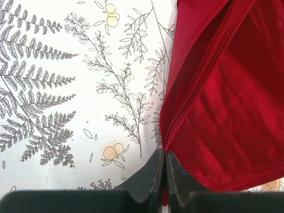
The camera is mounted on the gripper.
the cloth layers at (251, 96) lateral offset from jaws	3.4 in right
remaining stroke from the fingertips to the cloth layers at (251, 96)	3.1 in
